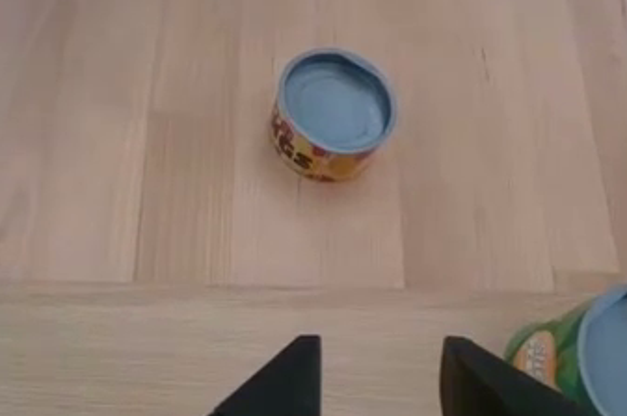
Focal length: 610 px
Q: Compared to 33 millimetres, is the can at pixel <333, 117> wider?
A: Yep.
